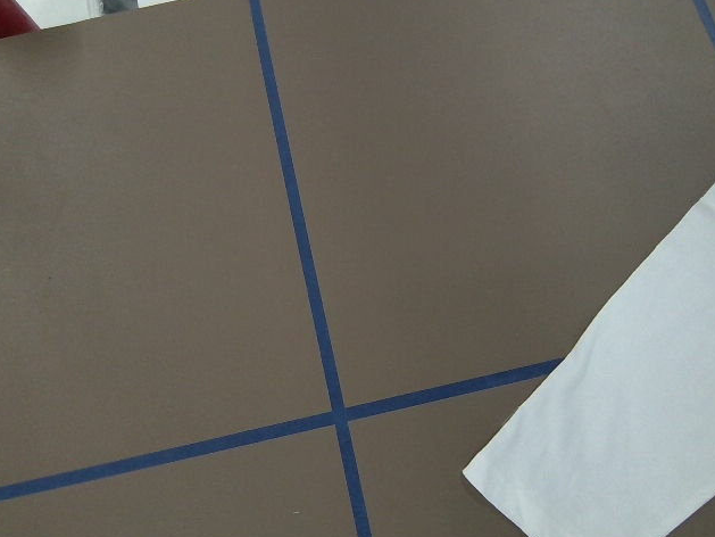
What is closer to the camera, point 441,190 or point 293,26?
point 441,190

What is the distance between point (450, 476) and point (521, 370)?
0.096 meters

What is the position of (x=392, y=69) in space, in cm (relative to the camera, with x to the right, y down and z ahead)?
(3.1, -17.6, 47.0)

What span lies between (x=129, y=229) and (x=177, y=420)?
162 mm

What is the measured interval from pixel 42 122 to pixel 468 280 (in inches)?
15.48

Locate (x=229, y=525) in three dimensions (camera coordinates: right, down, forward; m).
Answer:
(-0.094, 0.188, 0.385)

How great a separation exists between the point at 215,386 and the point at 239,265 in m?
0.097

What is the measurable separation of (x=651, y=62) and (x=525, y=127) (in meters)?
0.133

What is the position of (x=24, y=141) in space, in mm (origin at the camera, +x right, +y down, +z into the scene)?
(-290, -110, 460)

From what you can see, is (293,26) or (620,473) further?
(293,26)

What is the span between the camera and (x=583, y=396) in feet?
1.313

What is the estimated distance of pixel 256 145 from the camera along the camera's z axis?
0.455 m

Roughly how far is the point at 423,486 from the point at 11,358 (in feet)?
1.099

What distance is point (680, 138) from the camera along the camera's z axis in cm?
44.9

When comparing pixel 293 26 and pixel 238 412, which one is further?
pixel 293 26

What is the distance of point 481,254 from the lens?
42.9 centimetres

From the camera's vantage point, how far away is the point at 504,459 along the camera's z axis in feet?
1.281

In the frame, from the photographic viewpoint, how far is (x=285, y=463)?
0.394 metres

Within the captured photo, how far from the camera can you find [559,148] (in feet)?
1.474

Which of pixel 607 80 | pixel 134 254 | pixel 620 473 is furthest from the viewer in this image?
pixel 607 80

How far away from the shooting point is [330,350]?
413 mm

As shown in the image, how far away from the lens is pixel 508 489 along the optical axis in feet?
1.264

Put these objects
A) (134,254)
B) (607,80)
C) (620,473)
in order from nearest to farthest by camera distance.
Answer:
1. (620,473)
2. (134,254)
3. (607,80)
